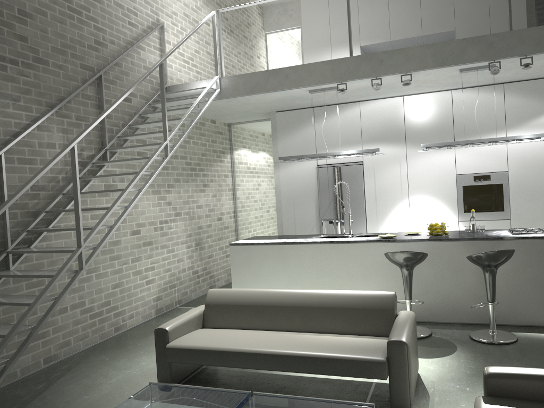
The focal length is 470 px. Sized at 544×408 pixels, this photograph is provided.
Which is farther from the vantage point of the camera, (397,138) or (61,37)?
(397,138)

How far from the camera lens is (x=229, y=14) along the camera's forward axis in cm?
933

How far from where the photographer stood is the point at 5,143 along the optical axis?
4442 mm

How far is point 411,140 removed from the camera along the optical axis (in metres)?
7.25

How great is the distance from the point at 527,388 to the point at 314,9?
29.2 ft

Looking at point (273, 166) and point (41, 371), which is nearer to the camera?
point (41, 371)

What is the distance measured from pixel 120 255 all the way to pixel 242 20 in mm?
6159

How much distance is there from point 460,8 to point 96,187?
291 inches

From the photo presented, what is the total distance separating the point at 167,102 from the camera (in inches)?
253

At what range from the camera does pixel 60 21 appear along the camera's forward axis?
5.17 m

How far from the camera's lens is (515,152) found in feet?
22.2

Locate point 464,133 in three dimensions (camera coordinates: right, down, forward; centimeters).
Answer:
(285, -105, 699)

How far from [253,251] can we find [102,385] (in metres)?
2.57

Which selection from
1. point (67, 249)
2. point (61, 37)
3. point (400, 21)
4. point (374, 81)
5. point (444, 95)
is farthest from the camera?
point (400, 21)

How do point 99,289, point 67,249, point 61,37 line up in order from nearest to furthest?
point 67,249
point 61,37
point 99,289

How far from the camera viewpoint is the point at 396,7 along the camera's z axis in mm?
9280

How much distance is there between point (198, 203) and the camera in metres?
7.80

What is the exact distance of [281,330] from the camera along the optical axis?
421cm

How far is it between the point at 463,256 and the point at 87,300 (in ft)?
14.0

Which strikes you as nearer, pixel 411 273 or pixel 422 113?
pixel 411 273

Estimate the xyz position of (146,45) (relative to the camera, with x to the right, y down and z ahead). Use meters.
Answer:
(-1.77, -2.23, 6.65)

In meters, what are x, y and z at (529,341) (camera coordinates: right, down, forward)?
(2.53, 1.36, 4.63)

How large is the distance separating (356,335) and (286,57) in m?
8.40
